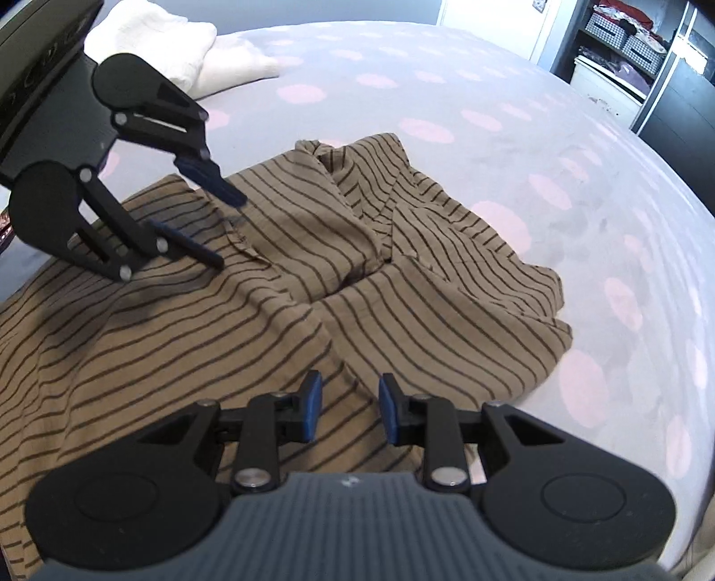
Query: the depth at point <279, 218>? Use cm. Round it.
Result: 23 cm
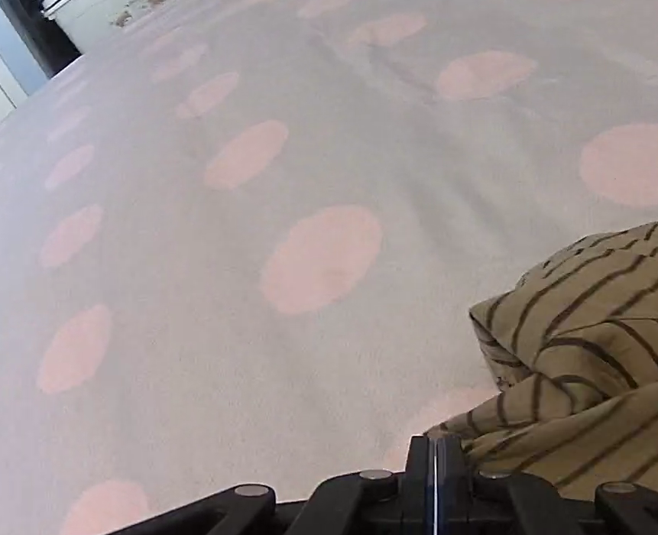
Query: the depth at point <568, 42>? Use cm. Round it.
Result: 35 cm
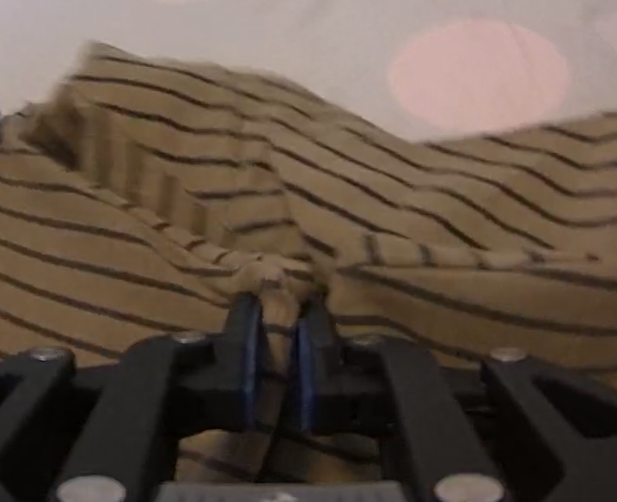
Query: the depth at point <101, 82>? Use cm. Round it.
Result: 20 cm
